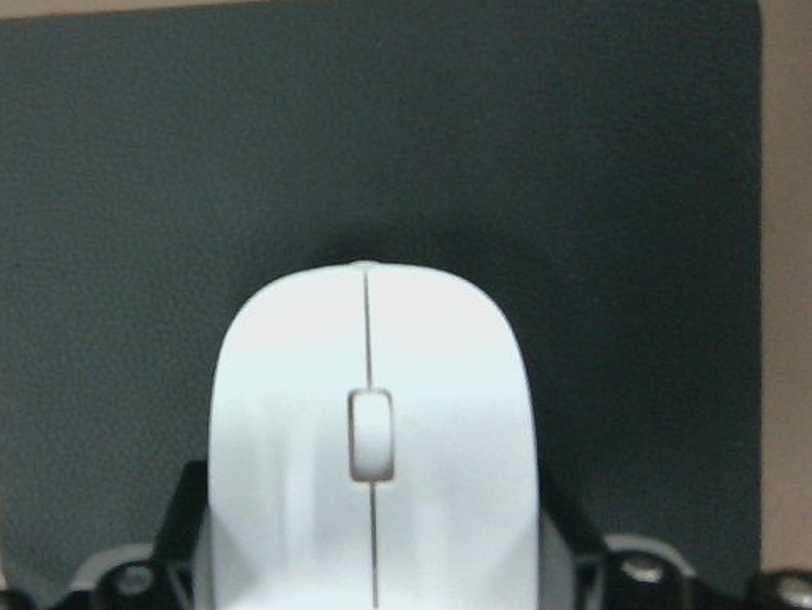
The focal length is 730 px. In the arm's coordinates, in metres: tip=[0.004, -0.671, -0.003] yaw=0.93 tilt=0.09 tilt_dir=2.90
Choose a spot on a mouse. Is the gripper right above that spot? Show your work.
Mouse: at (375, 460)
Where the gripper would land: (363, 495)
Gap right in the picture: about 0.002 m
Gap up in the picture: about 0.018 m
Picture right, in the arm's axes = (cos(yaw), sin(yaw)) = (cos(0.93), sin(0.93)) = (0.598, 0.802)
Picture up, in the arm's axes = (-sin(yaw), cos(yaw)) = (-0.802, 0.598)
Move = gap right * picture right + gap up * picture up = 0.002 * (0.598, 0.802) + 0.018 * (-0.802, 0.598) = (-0.013, 0.012) m
New position = tip + move = (0.004, -0.671) + (-0.013, 0.012) = (-0.009, -0.659) m
Distance to move = sqrt((-0.013)^2 + 0.012^2) = 0.018 m
Lined up (within 0.02 m)? 0.018 < 0.02, so yes
